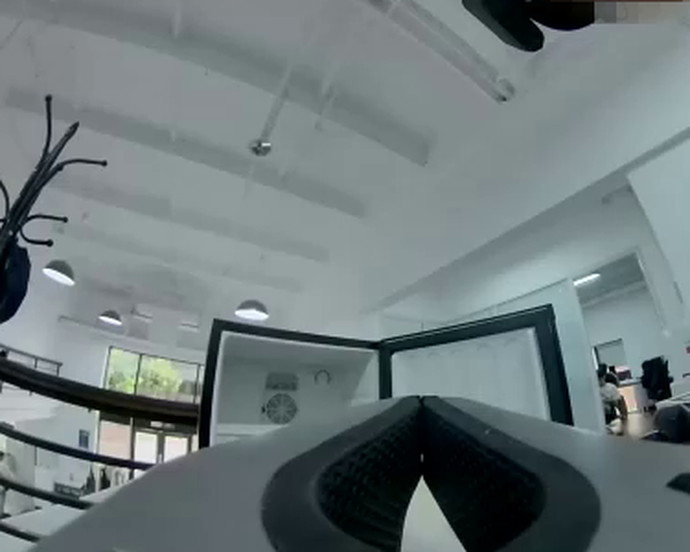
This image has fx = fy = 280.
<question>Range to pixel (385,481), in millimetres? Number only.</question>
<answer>81</answer>
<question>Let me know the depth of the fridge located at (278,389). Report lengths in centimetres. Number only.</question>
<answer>91.4</answer>
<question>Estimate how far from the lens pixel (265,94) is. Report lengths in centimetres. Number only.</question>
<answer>312.0</answer>
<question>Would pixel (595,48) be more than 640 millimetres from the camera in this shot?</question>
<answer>yep</answer>
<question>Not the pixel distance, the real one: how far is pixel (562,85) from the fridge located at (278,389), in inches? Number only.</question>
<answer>140.9</answer>
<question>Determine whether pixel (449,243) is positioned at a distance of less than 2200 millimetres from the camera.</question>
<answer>nope</answer>
